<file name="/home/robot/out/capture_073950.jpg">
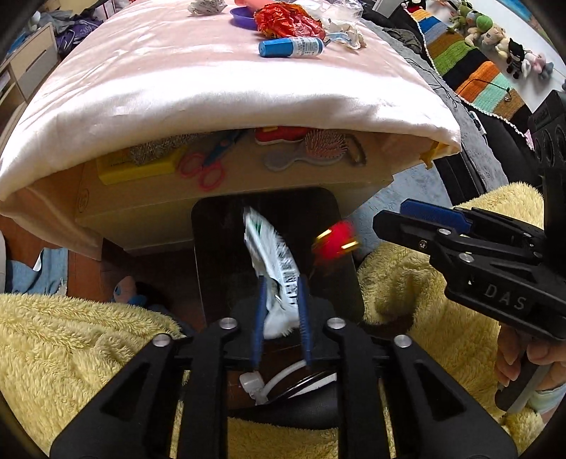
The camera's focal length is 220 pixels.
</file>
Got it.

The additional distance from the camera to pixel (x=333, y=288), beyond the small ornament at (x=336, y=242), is 5.9 cm.
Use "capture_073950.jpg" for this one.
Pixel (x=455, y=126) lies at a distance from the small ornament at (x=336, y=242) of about 22.0 cm.
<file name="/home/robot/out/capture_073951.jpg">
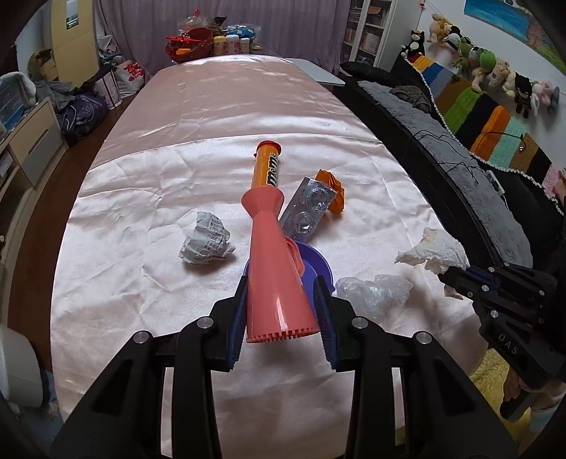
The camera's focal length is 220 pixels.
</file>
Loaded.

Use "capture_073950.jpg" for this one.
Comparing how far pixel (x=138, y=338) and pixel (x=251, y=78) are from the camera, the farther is pixel (x=138, y=338).
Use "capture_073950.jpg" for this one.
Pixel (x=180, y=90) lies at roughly 10.9 cm from the camera.
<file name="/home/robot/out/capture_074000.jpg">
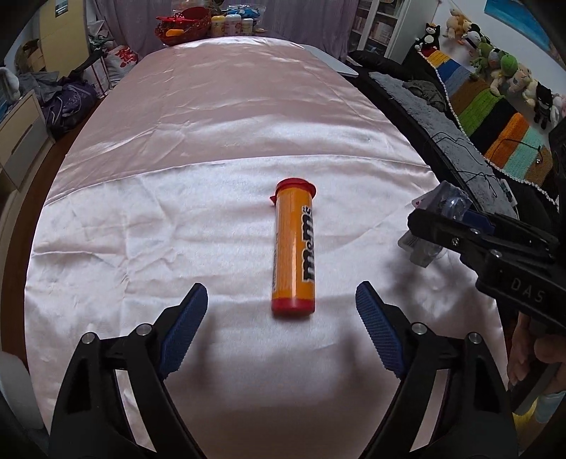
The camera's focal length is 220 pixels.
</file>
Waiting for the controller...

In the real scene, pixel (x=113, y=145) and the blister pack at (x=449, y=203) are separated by 35.3 cm, point to point.
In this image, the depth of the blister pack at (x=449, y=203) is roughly 11.6 cm.
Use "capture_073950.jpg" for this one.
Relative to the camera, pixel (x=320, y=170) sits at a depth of 30.5 cm.
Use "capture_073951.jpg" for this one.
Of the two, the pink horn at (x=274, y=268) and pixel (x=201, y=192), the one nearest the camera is the pink horn at (x=274, y=268).
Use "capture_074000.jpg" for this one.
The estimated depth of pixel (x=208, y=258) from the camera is 15.3 cm.
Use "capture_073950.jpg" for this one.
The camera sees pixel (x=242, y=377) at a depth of 36.3 cm.
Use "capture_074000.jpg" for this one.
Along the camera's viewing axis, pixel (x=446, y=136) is 76.5 cm out.
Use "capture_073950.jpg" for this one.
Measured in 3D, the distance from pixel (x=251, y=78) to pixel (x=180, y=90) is 4.9 cm.
